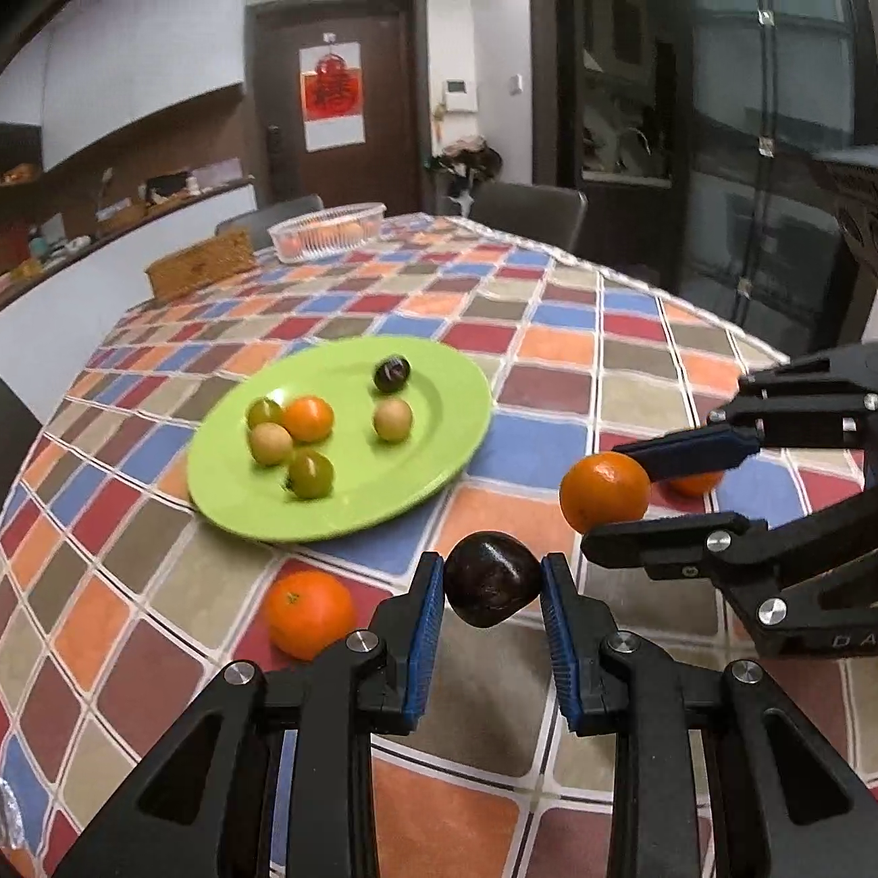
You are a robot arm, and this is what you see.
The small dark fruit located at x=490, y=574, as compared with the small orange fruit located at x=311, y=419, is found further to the right in the image.
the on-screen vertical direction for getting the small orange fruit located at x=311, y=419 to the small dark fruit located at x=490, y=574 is down
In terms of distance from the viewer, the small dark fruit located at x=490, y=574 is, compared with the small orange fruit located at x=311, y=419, closer.
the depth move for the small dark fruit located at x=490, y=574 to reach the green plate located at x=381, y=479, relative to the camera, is farther
